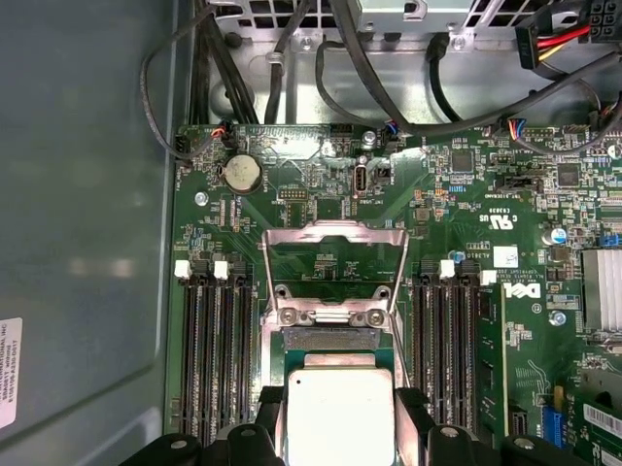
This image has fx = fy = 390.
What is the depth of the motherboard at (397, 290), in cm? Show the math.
Actual span ~ 23.3 cm
Edges: (171, 282), (615, 299)
Span in pixels = sqrt((615 - 171)**2 + (299 - 282)**2) = 444 px
Distance = focal length * actual span / span in pixels = 390 * 23.3 / 444 = 20.5 cm
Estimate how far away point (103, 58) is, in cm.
15.5
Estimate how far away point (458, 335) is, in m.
0.20
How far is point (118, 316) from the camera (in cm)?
16.7
